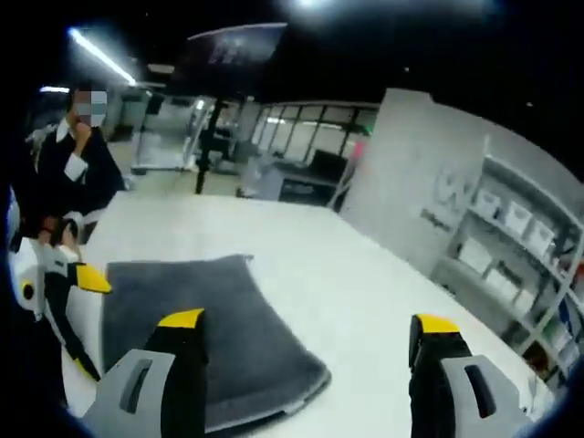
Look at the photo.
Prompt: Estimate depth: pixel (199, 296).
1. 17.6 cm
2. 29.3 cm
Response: 2

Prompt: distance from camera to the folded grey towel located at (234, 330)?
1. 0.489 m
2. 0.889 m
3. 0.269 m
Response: 3

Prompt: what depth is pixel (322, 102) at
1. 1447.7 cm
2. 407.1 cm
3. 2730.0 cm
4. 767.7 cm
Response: 2

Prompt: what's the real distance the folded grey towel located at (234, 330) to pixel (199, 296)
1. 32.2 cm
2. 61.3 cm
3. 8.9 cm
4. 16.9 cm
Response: 3

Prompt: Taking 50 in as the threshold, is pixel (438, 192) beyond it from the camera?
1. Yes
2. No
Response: 1

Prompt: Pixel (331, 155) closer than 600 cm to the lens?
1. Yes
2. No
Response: 1

